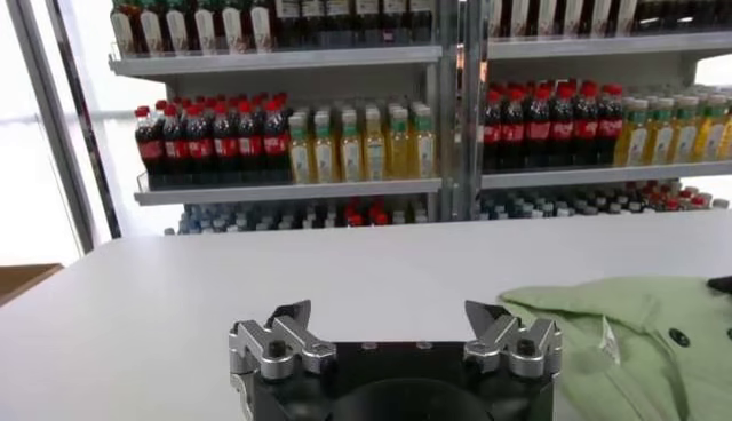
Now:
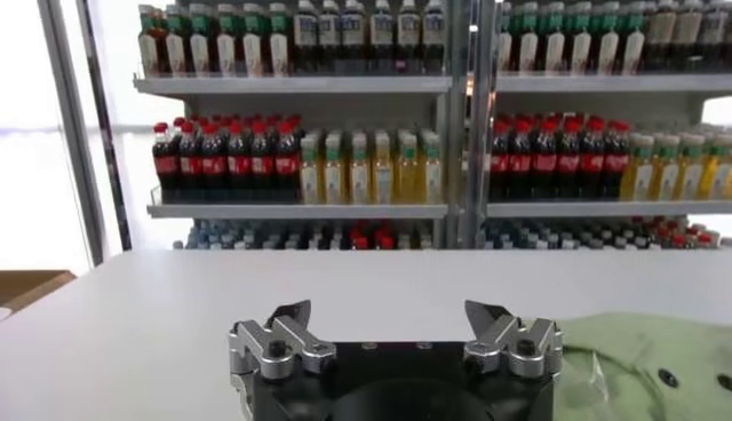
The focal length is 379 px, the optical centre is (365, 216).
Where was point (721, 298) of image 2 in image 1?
[719, 259]
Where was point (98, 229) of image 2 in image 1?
[86, 219]
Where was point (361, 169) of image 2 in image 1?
[353, 146]
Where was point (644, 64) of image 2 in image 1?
[638, 25]
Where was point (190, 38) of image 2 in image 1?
[166, 14]
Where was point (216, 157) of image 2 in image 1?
[202, 139]
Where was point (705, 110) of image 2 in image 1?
[697, 71]
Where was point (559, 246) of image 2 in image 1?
[555, 215]
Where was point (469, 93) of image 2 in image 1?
[460, 62]
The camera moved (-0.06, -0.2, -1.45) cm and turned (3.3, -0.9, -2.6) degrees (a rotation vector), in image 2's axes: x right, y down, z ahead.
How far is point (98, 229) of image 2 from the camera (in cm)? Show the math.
Match in image 1: (86, 219)
Lens distortion: small
With the camera's turn undone = (86, 219) rotated by (-3.3, 0.9, 2.6) degrees = (94, 228)
Shift in x = 94 - 98 = -4 px, too small to triangulate
Estimated depth: about 184.6 cm
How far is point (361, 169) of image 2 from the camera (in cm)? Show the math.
Match in image 1: (353, 146)
Lens distortion: small
With the camera's turn undone = (353, 146) rotated by (-3.3, 0.9, 2.6) degrees = (362, 168)
Shift in x = 362 - 361 = 1 px, too small to triangulate
Estimated depth: about 110.1 cm
